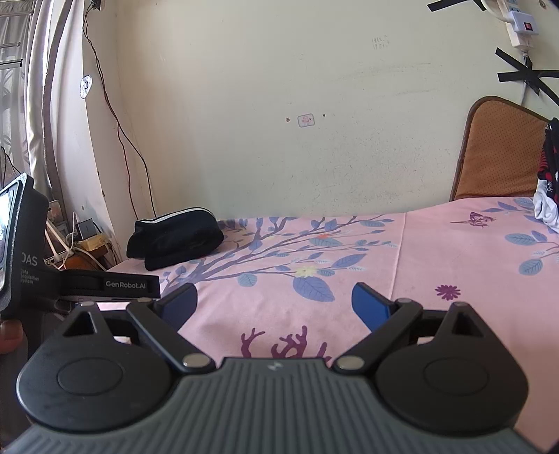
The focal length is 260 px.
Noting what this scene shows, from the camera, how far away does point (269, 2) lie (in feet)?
1.408

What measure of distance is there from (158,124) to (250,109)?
32.2cm

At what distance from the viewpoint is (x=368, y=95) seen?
43.3cm

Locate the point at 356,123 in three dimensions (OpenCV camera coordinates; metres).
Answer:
(0.163, -0.198, 0.464)

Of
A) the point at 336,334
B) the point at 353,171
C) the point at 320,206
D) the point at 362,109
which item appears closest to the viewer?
the point at 336,334

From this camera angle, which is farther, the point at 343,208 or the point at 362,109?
the point at 343,208

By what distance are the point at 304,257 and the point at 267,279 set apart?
0.073 meters

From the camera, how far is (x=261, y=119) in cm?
54.7

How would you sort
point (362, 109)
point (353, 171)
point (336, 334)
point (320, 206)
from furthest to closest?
point (320, 206)
point (353, 171)
point (362, 109)
point (336, 334)

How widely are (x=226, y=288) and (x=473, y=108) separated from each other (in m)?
0.527

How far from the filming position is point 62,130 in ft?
2.295

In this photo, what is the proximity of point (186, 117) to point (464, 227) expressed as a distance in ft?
2.210

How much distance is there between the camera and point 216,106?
1.910 ft

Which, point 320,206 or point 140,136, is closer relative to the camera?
point 320,206

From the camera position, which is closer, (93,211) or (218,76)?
(218,76)

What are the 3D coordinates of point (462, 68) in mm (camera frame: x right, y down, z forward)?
(356, -295, 327)

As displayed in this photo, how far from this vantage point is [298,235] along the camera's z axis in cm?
49.3

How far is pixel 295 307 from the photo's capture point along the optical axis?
0.254 metres

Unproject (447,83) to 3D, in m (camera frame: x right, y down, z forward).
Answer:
(0.326, -0.264, 0.354)

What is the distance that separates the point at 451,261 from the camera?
24.6 cm

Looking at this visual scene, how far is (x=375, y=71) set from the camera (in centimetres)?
41.0

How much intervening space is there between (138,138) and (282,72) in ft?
1.720

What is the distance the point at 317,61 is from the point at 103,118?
66.4 centimetres
